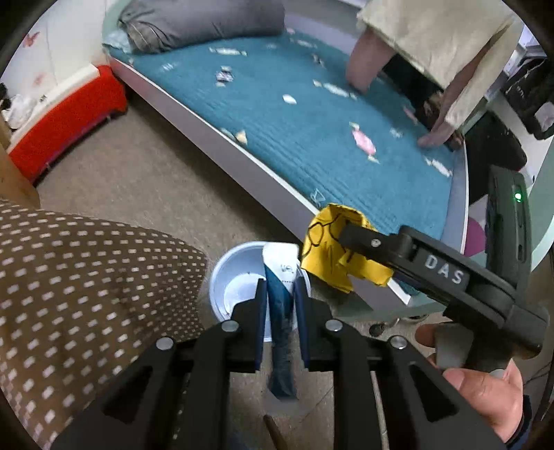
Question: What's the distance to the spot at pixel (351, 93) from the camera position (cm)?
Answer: 69.0 cm

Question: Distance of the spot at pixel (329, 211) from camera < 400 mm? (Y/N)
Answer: Y

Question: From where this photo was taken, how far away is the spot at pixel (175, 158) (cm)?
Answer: 88.6 cm

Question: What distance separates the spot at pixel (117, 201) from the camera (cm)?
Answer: 74.0 cm

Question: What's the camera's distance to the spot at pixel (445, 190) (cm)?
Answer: 57.4 cm

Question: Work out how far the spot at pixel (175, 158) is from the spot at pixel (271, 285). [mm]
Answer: 985 mm

